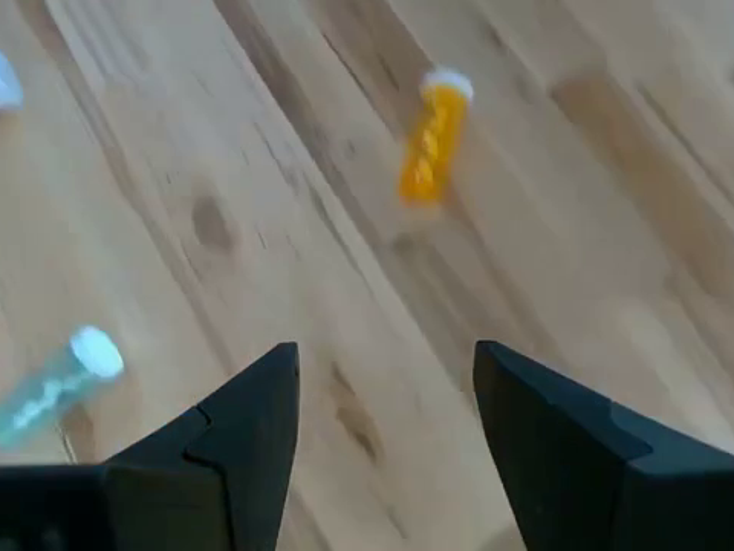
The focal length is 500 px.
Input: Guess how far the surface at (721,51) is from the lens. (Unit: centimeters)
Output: 28.8
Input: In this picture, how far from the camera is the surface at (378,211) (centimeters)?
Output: 26.3
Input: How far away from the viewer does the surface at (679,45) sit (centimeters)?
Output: 28.9
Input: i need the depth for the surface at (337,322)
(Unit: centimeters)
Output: 24.9
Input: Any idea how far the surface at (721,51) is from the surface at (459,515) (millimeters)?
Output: 293
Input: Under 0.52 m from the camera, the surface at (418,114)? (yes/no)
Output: yes
